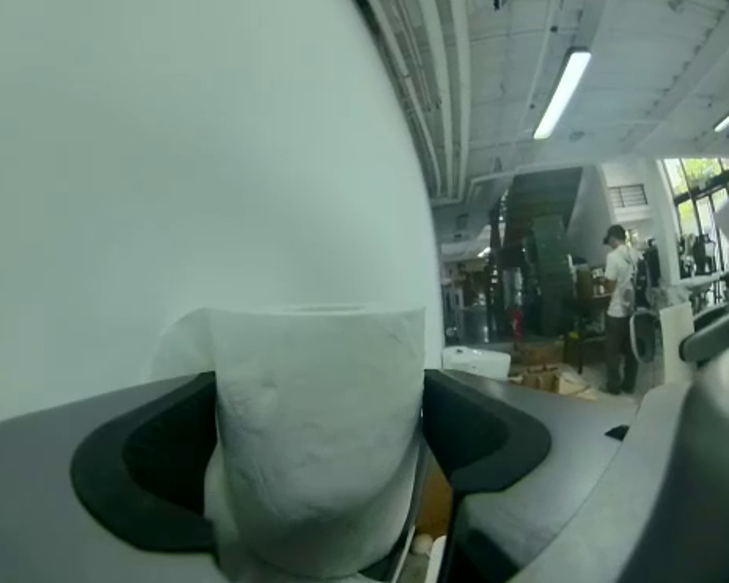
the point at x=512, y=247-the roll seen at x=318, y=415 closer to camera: the roll seen at x=318, y=415
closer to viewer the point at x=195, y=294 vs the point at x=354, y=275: the point at x=195, y=294
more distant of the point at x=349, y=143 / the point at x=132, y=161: the point at x=349, y=143
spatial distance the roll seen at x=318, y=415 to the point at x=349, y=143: 35.3 cm
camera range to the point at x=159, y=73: 6.3 cm
